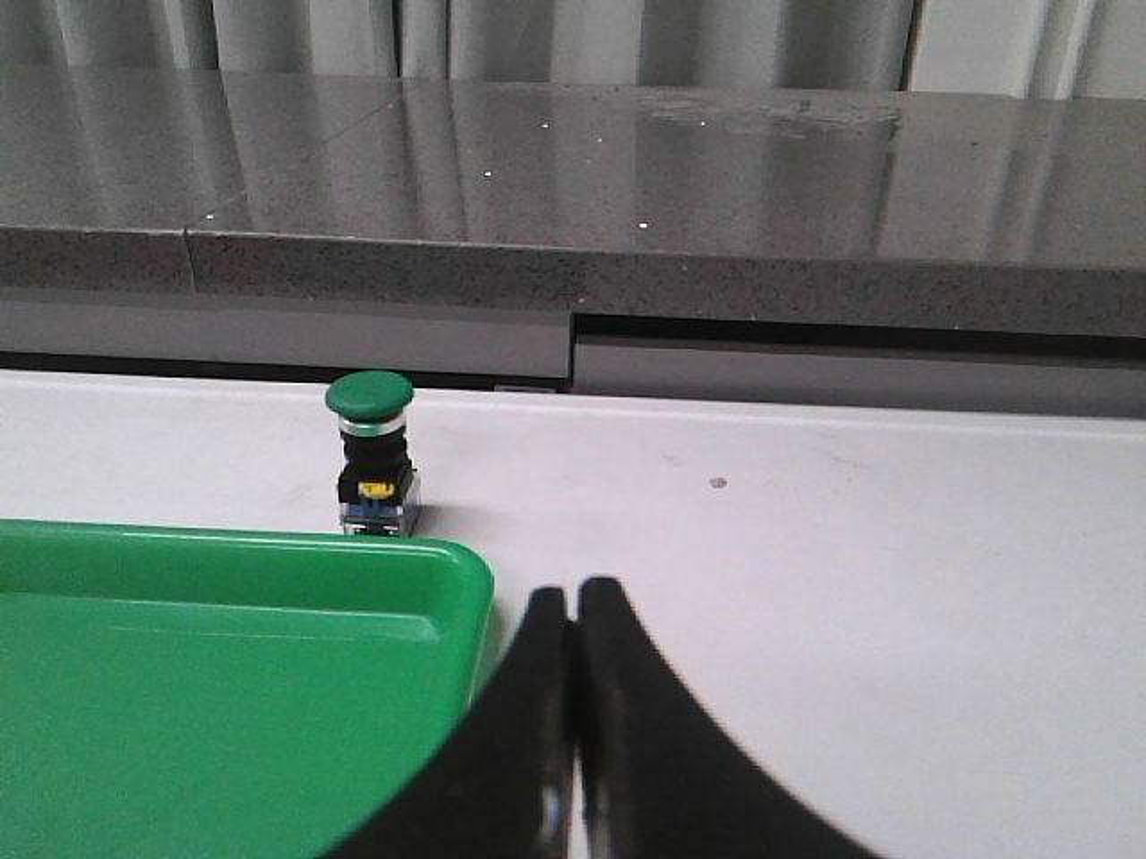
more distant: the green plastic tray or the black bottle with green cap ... the black bottle with green cap
